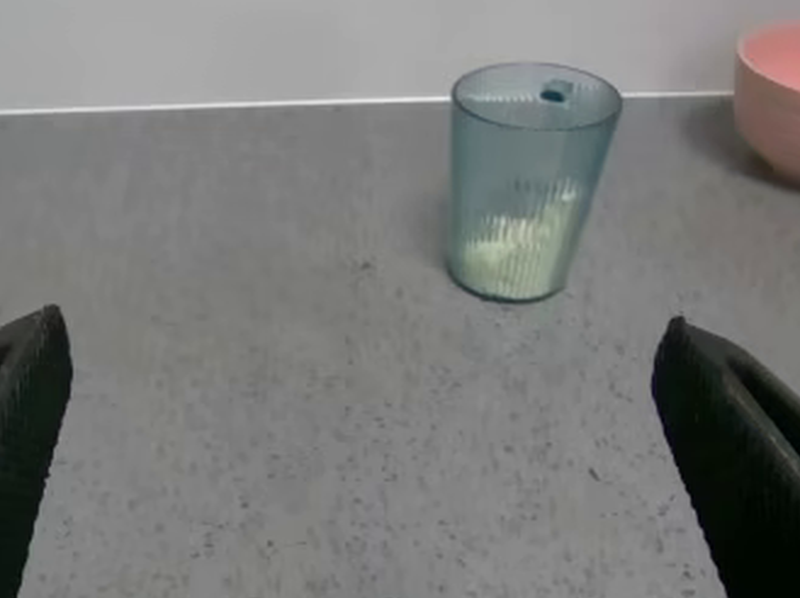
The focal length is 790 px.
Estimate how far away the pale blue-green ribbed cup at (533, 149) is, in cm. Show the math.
True size ~ 12.8 cm
Edges: (527, 299), (538, 63)
Size in the image = sqrt((538 - 527)**2 + (299 - 63)**2) = 236 px
Depth = focal length * true size / size in the image = 790 * 12.8 / 236 = 42.8 cm
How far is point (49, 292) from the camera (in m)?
0.474
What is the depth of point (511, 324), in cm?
43.2
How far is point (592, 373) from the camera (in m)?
0.400
